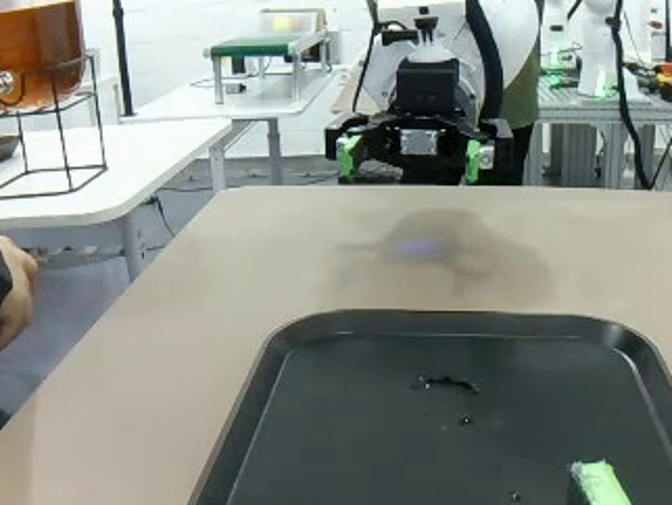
- State how much farther from the camera the point at <120, 126> is than the point at <97, 176>. Give it in inches. Roughly is fine.
- 14 inches behind.
- State how much farther from the camera the point at <9, 213> is than the point at <428, 362>. Give it in inches. Roughly is fine.
- 16 inches behind.
- Depth reading at the point at <648, 376> in inches? Roughly is fine.
- The depth is 18 inches.
